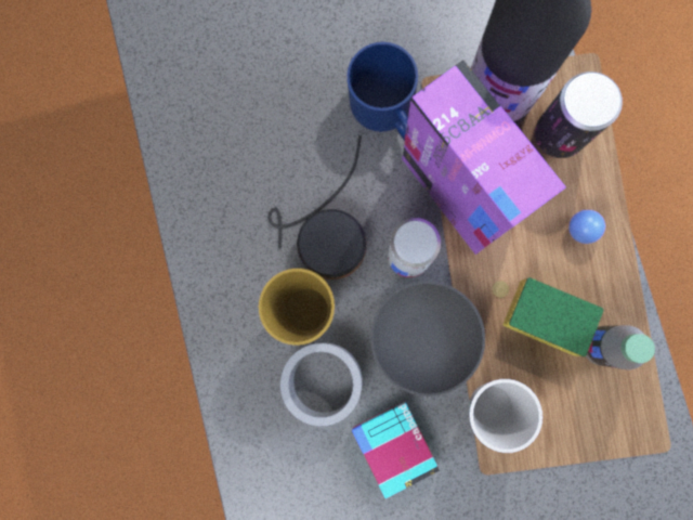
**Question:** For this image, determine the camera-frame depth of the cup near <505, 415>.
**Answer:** About 76.8 cm.

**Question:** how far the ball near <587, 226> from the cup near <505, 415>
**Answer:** About 24.6 cm.

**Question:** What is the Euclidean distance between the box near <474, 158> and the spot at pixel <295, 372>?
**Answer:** About 36.0 cm.

